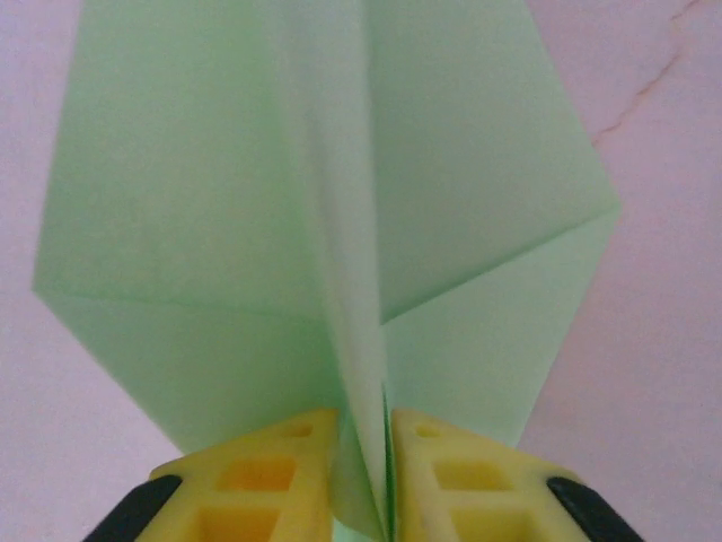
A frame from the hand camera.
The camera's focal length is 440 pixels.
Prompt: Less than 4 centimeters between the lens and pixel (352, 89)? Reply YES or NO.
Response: NO

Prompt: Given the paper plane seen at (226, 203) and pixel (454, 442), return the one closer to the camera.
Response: pixel (454, 442)

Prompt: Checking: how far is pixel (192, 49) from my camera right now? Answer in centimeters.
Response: roughly 9.4 centimeters

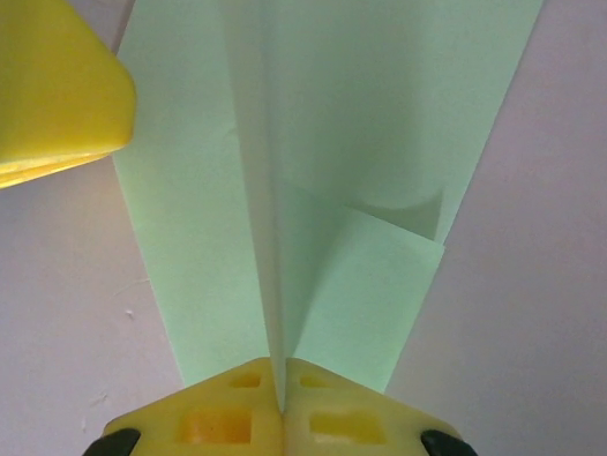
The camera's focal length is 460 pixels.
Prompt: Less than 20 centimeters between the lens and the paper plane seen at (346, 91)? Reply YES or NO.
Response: YES

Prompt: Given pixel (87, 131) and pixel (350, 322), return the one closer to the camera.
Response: pixel (87, 131)

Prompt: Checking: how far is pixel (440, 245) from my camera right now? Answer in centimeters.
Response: roughly 9.8 centimeters

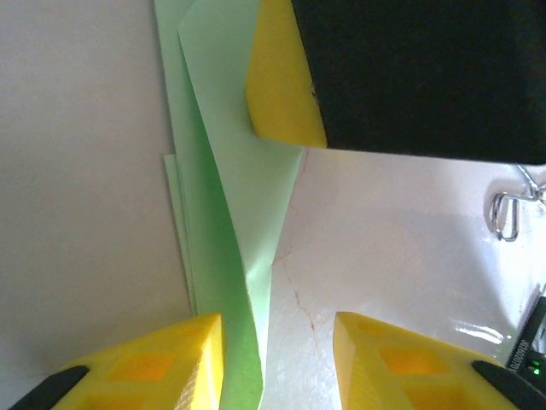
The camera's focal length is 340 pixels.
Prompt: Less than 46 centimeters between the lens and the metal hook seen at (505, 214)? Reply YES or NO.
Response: YES

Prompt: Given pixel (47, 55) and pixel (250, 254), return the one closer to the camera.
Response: pixel (47, 55)

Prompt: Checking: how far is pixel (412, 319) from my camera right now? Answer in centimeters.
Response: roughly 18.8 centimeters

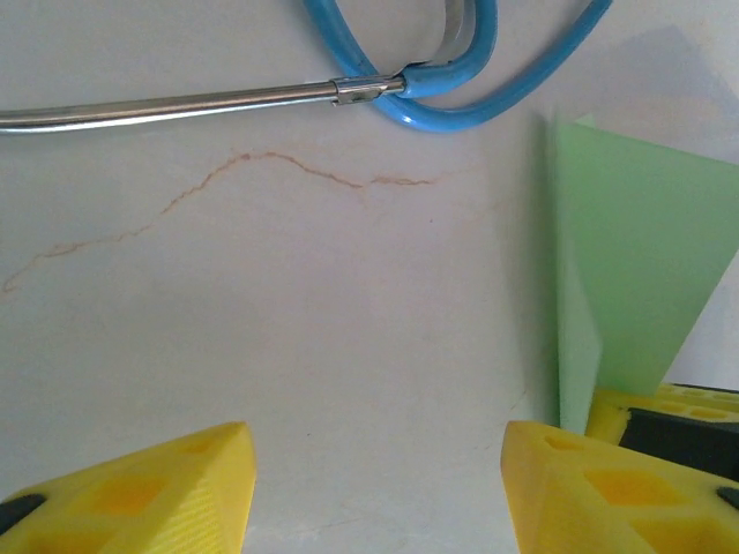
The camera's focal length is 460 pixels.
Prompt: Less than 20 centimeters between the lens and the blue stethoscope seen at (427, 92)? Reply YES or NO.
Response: YES

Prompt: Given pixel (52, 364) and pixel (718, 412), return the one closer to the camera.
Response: pixel (52, 364)

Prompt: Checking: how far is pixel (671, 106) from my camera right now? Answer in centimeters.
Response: roughly 25.9 centimeters

